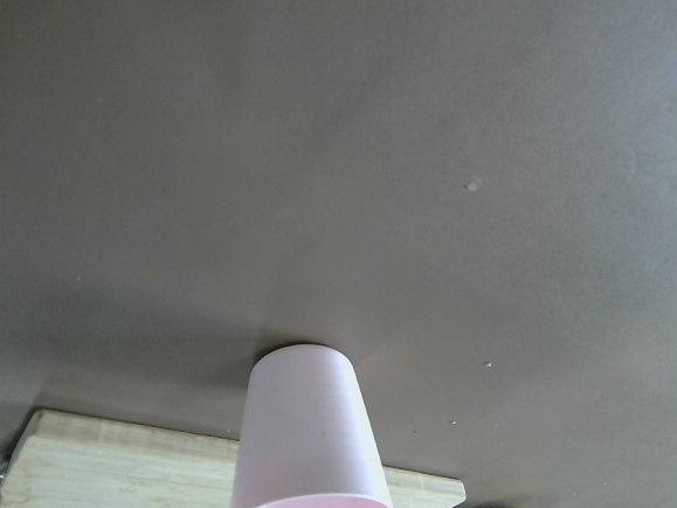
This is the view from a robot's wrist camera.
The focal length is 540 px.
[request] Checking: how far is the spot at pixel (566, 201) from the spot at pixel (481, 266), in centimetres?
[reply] Around 4.9 centimetres.
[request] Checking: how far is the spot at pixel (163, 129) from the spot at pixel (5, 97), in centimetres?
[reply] Around 4.9 centimetres.
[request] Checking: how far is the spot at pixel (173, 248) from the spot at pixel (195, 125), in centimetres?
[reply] Around 6.2 centimetres.
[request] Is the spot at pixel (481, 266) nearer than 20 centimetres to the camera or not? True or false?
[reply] False.
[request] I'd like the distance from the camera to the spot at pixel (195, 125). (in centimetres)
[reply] Around 19.0 centimetres.
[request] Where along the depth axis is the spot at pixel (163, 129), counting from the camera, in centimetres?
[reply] Around 19.0 centimetres.
